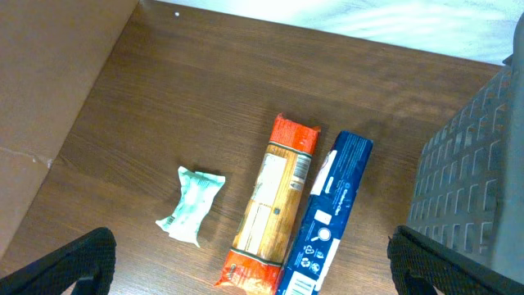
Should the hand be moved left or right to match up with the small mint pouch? left
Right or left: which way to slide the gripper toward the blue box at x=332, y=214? right
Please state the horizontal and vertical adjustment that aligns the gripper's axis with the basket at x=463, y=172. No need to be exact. 198 mm to the right, then 64 mm down
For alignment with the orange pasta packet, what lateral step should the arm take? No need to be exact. 26 mm to the right
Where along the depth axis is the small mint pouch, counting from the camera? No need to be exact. roughly 438 mm
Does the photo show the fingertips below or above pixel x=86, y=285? above
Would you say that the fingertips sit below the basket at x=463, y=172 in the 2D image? yes
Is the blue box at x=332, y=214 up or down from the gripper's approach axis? down
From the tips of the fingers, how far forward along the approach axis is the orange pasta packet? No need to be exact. roughly 276 mm
